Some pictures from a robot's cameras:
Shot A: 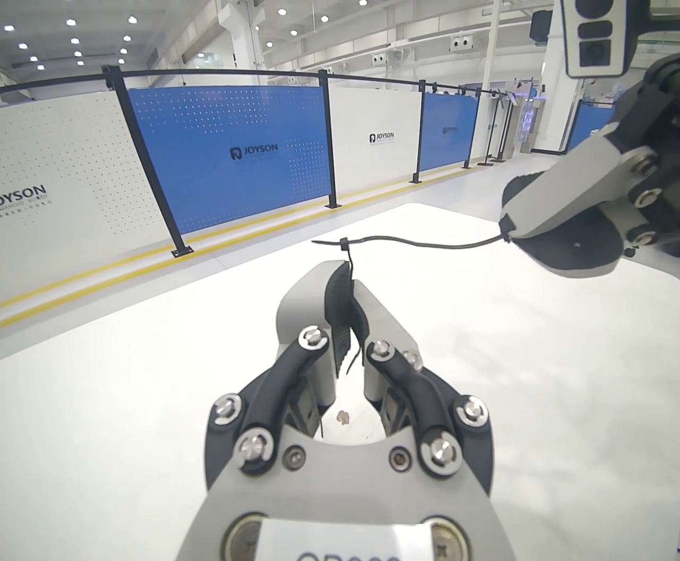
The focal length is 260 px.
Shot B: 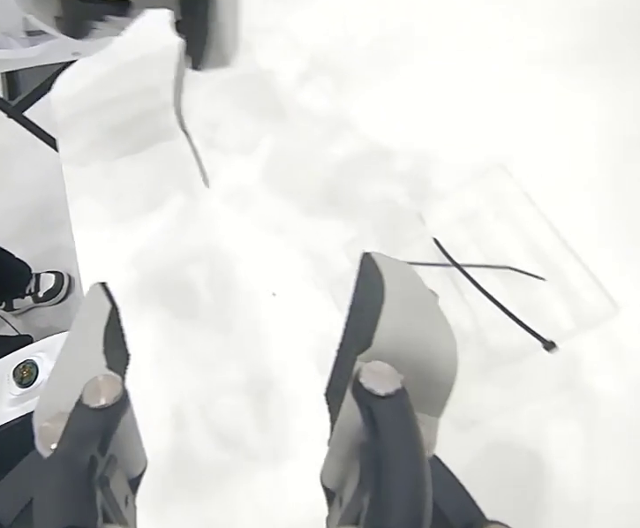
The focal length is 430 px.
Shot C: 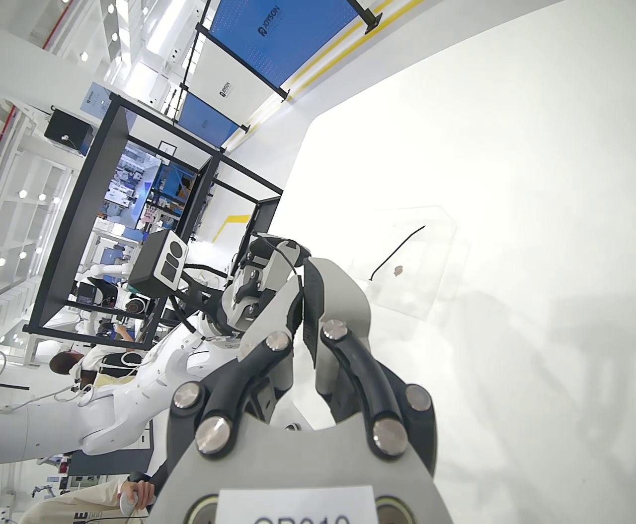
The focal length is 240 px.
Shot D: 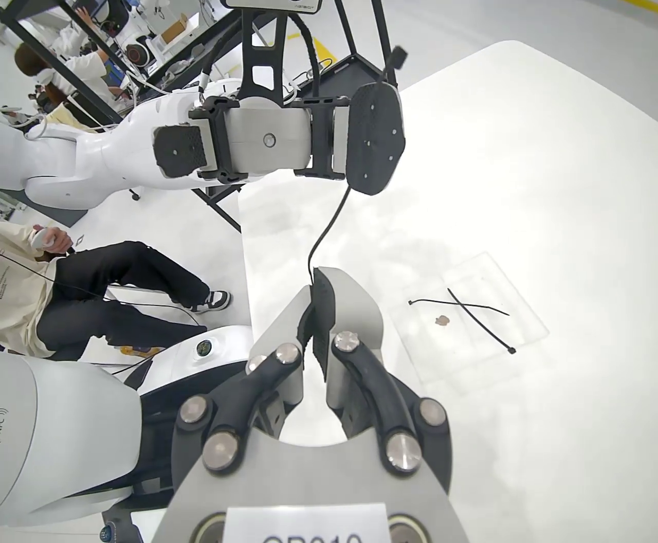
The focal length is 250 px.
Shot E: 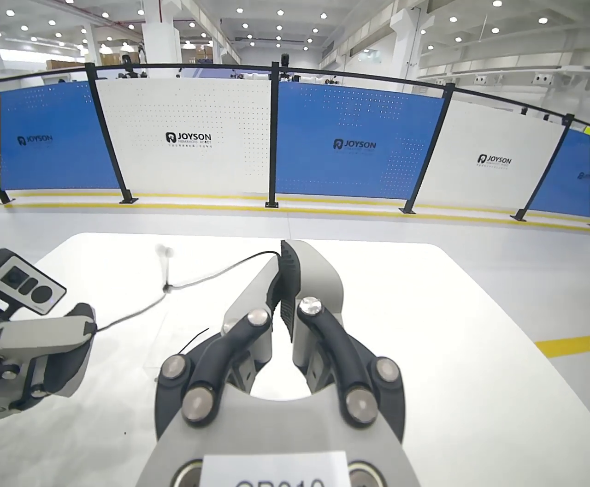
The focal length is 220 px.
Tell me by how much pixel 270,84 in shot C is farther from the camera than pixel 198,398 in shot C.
2.96 m farther.
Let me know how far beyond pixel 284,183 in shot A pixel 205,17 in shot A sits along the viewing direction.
Estimated 1.17 m.
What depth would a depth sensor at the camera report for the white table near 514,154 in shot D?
Looks like 0.31 m.
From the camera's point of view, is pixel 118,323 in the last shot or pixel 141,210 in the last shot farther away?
Pixel 141,210 in the last shot is farther.
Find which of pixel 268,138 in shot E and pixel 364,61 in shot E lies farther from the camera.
Pixel 364,61 in shot E is further away.
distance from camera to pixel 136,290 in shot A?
Looks like 1.43 m.
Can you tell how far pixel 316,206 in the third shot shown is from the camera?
Roughly 0.50 m from the viewpoint.
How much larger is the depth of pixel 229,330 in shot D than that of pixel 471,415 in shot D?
Roughly 0.50 m.
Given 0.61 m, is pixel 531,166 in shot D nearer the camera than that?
Yes
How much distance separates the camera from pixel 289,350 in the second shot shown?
Looks like 0.28 m.
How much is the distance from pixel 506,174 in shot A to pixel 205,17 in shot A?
It's about 4.67 m.
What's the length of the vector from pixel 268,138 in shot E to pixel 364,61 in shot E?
They're about 3.75 m apart.
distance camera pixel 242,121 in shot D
Approximately 0.16 m.
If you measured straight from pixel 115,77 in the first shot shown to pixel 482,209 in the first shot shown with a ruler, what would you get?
Straight line: 2.71 m.
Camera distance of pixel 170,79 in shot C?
That's 3.94 m.
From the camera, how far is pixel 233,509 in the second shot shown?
Maybe 0.25 m.
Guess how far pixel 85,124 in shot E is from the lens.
The camera is 1.91 m from pixel 85,124 in shot E.
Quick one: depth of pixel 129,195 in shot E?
Somewhere near 2.19 m.
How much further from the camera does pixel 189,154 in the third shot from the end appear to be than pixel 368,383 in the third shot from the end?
Pixel 189,154 in the third shot from the end sits 3.72 m further back.
